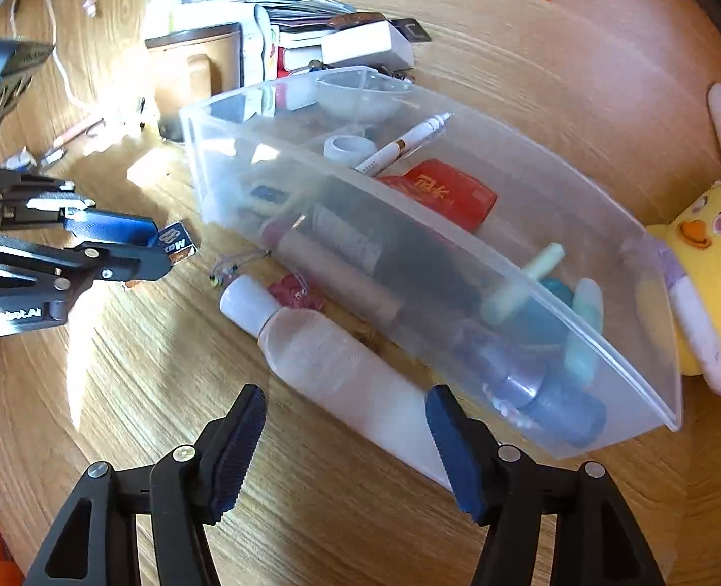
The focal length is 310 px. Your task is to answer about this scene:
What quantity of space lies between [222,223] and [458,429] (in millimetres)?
169

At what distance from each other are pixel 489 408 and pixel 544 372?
0.04 metres

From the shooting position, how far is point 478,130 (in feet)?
0.64

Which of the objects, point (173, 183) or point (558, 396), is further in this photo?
point (173, 183)

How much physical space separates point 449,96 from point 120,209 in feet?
1.08

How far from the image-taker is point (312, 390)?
0.400ft

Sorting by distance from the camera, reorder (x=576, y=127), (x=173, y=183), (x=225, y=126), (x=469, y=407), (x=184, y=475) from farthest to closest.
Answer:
1. (x=576, y=127)
2. (x=173, y=183)
3. (x=469, y=407)
4. (x=225, y=126)
5. (x=184, y=475)

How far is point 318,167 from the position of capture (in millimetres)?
101

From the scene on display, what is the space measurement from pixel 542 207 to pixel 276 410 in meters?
0.22

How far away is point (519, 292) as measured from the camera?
0.279 ft

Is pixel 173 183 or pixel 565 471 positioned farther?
pixel 173 183

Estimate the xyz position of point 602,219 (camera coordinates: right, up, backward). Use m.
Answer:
(0.174, 0.056, -0.172)

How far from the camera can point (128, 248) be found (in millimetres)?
120

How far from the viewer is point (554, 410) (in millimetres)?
106

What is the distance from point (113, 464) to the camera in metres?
0.09

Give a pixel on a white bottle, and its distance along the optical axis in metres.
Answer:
(328, 362), 0.125 metres

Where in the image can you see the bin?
(451, 215)

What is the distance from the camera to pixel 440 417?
9.5 centimetres

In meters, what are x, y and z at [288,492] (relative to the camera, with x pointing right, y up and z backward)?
(-0.027, -0.076, -0.100)
